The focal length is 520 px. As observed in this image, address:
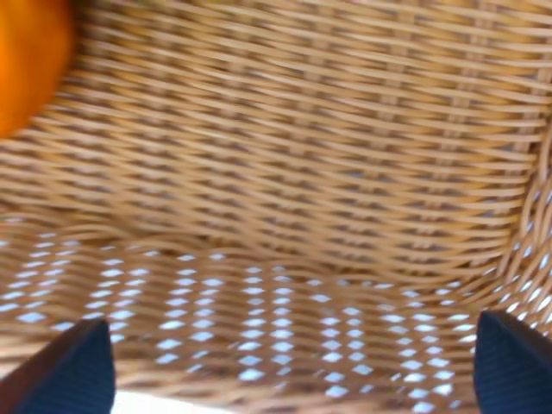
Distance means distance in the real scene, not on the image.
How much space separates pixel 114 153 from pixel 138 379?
90mm

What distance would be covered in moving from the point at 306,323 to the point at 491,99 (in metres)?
0.108

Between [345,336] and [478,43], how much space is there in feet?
0.382

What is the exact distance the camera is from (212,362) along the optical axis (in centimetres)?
16.5

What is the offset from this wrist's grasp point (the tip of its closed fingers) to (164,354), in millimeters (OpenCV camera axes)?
(-39, 15, 45)

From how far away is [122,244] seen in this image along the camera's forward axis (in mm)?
208

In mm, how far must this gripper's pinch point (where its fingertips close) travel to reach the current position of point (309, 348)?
60

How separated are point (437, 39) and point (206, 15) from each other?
0.085m

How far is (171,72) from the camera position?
197 millimetres

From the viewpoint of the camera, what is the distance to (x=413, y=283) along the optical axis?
8.38 inches

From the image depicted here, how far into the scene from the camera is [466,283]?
0.213 m

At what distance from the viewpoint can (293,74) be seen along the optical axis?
0.642 ft

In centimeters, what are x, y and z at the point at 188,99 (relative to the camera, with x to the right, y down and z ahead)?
(-3.3, -4.2, 19.9)

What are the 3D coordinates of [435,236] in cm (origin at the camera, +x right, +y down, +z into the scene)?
(6.5, 1.1, 20.9)

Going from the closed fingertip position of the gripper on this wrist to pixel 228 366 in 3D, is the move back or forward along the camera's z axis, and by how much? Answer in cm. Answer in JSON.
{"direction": "forward", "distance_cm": 4.5}

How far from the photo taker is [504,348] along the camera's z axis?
0.341ft

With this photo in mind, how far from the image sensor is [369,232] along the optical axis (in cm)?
20.9

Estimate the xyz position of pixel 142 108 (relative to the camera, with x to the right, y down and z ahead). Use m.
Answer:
(-0.050, -0.039, 0.200)

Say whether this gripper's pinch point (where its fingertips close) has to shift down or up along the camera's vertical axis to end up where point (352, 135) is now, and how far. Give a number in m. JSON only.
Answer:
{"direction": "up", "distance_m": 0.059}

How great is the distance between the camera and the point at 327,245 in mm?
210

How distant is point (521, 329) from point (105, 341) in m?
0.088

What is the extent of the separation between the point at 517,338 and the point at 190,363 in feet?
0.324
